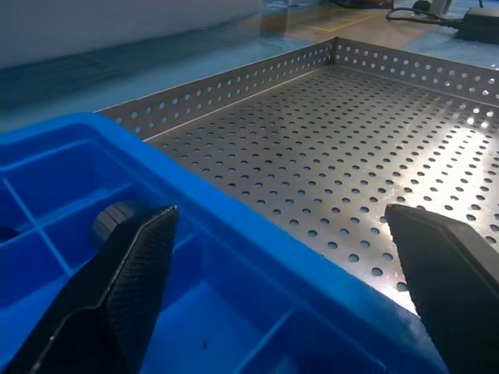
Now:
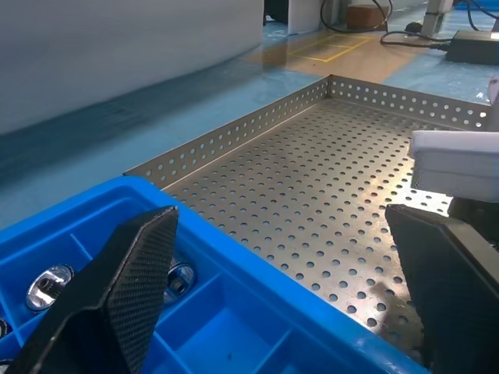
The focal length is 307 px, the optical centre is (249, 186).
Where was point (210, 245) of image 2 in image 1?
[186, 192]
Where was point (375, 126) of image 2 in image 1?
[383, 94]
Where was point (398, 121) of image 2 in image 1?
[408, 90]
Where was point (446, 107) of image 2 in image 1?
[464, 75]
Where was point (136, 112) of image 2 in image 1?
[114, 66]
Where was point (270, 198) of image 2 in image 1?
[263, 159]
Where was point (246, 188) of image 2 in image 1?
[237, 146]
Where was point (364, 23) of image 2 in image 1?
[369, 0]
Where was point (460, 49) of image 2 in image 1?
[473, 26]
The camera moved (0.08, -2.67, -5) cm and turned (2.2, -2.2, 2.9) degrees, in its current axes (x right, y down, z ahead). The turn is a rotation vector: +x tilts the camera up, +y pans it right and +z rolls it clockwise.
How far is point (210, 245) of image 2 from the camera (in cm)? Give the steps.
Same point in image 1: (186, 192)
Lens distortion: small
Without the rotation = (186, 192) rotated by (-2.2, 2.2, -2.9) degrees = (199, 207)
Shift in y = 207 - 245 = -38 px
Pixels from centre = 207 - 186 = 21 px
Depth = (focal length × move down - pixels from centre × move ahead) / shift = (307 × (-2.67) - 21 × (-5)) / (-38) = (-819.69 - (-105)) / (-38) = -714.69 / (-38) = 18.8 cm
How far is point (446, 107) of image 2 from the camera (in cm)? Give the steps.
Same point in image 1: (464, 75)
Lens distortion: small
Without the rotation = (464, 75) rotated by (-2.2, 2.2, -2.9) degrees = (473, 74)
Shift in y = 74 - 107 = -33 px
Pixels from centre = 74 - 186 = -112 px
Depth = (focal length × move down - pixels from centre × move ahead) / shift = (307 × (-2.67) - (-112) × (-5)) / (-33) = (-819.69 - 560) / (-33) = -1379.69 / (-33) = 41.8 cm
